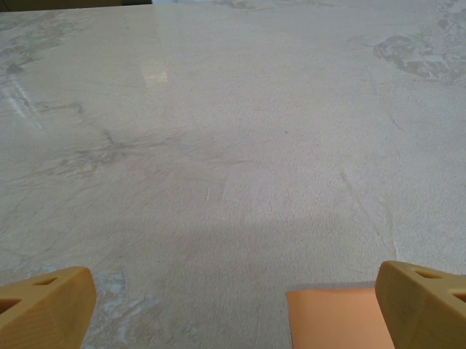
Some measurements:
Q: fingertip offset to the thin orange paper sheet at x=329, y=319 in gripper frame?
(A) right 4.7 centimetres, down 5.6 centimetres, forward 2.8 centimetres (B) left 4.7 centimetres, down 5.6 centimetres, forward 2.8 centimetres (C) right 4.7 centimetres, up 5.6 centimetres, forward 2.8 centimetres (D) left 4.7 centimetres, up 5.6 centimetres, forward 2.8 centimetres
-> (A)
